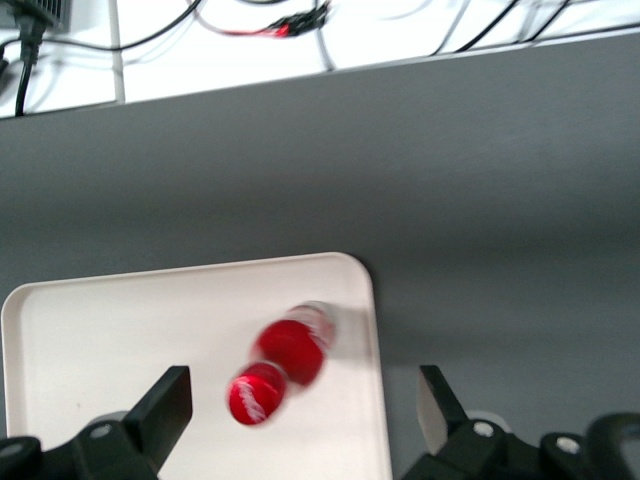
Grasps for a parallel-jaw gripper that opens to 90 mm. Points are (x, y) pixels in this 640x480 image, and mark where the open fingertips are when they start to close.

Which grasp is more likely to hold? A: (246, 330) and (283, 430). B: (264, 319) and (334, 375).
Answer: A

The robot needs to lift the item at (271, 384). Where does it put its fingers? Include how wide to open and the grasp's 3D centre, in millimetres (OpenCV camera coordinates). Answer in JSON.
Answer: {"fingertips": [[235, 351], [303, 407]], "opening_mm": 50, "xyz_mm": [-32, 80, 220]}

